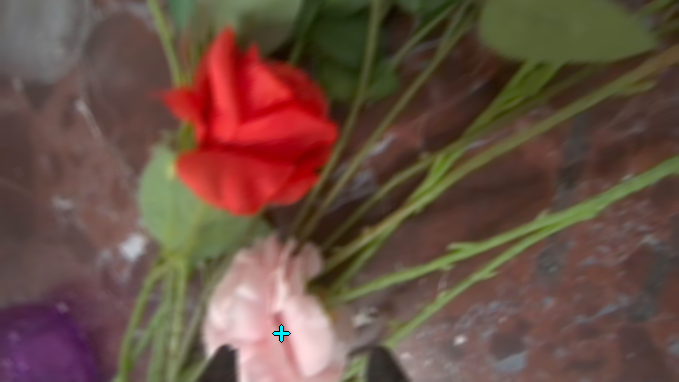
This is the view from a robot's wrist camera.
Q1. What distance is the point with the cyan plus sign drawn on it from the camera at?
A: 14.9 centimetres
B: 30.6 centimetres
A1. A

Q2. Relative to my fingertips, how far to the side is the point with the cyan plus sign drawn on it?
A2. 0.5 centimetres to the left.

